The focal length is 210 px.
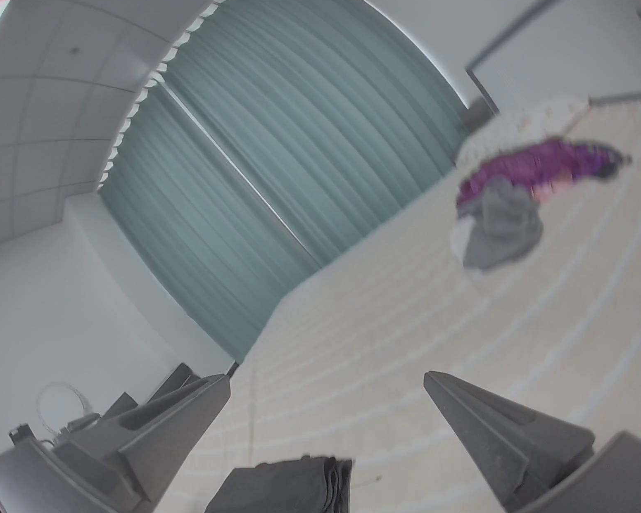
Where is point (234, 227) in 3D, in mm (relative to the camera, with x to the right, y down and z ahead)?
(-743, -255, 1789)

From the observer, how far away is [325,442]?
0.285 metres

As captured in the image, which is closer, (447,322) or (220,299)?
(447,322)

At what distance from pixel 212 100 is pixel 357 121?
1.190 m

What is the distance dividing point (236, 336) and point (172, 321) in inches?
29.17

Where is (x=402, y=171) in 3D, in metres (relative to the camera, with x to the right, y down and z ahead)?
(0.597, -0.626, 1.464)

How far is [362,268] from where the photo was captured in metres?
0.902

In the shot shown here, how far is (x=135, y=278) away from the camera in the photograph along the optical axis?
74.20 inches

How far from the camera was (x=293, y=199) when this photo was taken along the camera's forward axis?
1643 millimetres

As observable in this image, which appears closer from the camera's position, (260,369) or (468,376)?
(468,376)

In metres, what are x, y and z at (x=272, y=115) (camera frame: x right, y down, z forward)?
(-0.358, -1.067, 1.450)

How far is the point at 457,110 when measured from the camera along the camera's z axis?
1272mm

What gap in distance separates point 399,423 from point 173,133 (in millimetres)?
2402

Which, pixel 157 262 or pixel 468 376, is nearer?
pixel 468 376

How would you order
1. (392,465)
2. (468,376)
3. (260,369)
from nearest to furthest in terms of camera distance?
1. (392,465)
2. (468,376)
3. (260,369)

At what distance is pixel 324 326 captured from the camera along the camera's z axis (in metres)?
0.676

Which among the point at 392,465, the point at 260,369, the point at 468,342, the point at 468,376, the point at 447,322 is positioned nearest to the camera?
the point at 392,465

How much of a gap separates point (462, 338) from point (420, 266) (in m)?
0.304

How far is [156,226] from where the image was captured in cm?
190.9

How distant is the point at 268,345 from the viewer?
0.884 meters

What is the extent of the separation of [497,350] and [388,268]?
1.618 feet

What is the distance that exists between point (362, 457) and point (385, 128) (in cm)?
172.2

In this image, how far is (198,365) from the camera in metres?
1.927
